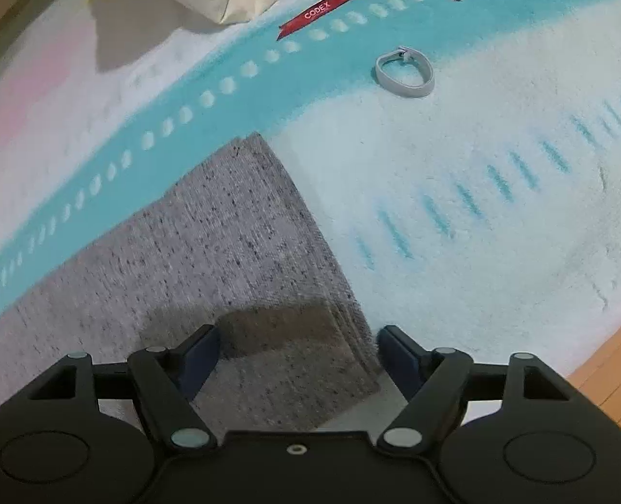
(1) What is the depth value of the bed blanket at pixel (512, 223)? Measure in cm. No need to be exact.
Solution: Its depth is about 15 cm.
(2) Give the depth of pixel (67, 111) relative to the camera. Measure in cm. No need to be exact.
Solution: That's 30 cm.
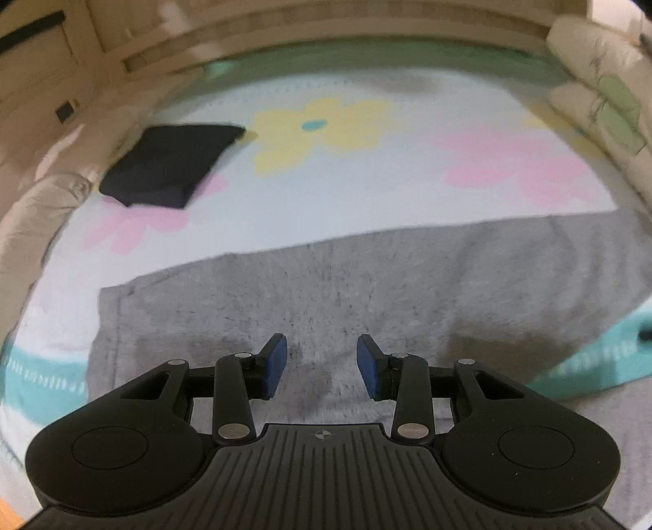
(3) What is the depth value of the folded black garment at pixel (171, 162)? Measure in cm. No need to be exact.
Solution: Its depth is about 44 cm.
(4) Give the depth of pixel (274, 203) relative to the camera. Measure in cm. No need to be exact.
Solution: That's 39 cm.
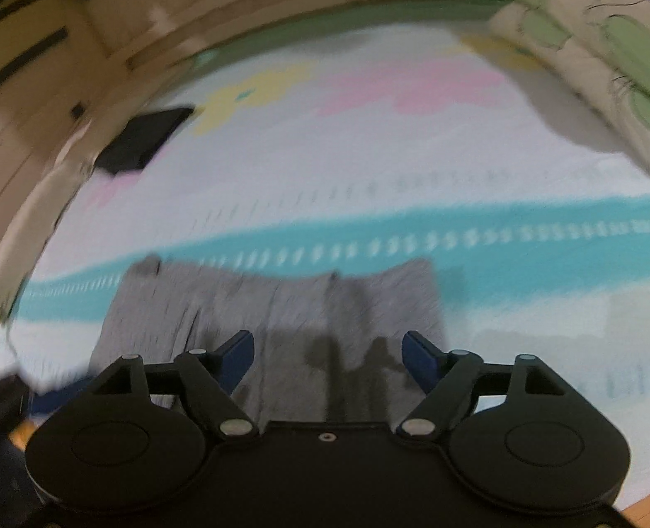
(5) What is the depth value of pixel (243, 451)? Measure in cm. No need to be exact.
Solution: Its depth is about 5 cm.
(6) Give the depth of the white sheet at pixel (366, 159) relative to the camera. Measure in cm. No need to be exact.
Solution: That's 35 cm.
